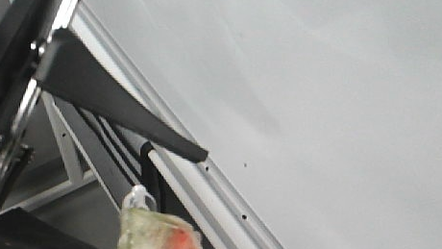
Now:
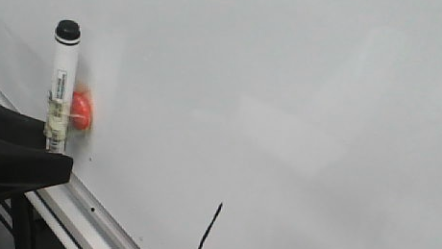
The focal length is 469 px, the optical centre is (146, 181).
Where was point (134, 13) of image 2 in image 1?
[338, 9]
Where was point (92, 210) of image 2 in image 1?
[244, 217]
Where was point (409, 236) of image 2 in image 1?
out of view
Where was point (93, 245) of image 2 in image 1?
out of view
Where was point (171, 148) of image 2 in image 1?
[379, 194]
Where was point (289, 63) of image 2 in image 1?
out of view
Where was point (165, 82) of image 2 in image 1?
[383, 111]
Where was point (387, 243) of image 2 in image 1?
out of view
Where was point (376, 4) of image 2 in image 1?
out of view
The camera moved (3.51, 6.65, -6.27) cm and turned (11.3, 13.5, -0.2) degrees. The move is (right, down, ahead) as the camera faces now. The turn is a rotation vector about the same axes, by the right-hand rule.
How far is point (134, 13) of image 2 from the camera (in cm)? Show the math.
Same point in image 1: (338, 9)
Lens distortion: small
With the camera's turn undone = (338, 9) rotated by (-11.3, -13.5, 0.2) degrees = (212, 116)
Shift in y = 116 − 13 = 103 px
Pixels from centre = 116 − 181 = -65 px
Depth = (focal length × move down − pixels from centre × move ahead) / shift = (469 × 6.65 − (-65) × (-6.27)) / 103 = (3118.85 − 407.55) / 103 = 2711.3 / 103 = 26.3 cm
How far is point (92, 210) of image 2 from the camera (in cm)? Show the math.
Same point in image 1: (244, 217)
Lens distortion: small
With the camera's turn undone = (244, 217) rotated by (-11.3, -13.5, 0.2) degrees = (133, 312)
Shift in y = 312 − 210 = 102 px
Pixels from centre = 312 − 181 = 131 px
Depth = (focal length × move down − pixels from centre × move ahead) / shift = (469 × 6.65 − 131 × (-6.27)) / 102 = (3118.85 − (-821.37)) / 102 = 3940.22 / 102 = 38.6 cm
